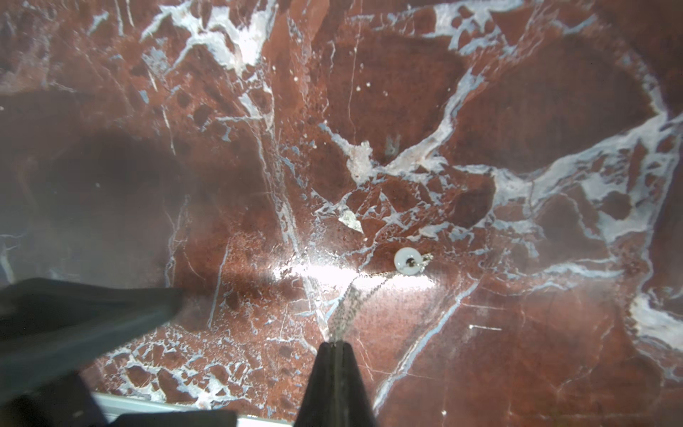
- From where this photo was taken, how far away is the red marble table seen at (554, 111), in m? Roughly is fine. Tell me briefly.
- 0.12 m or so.
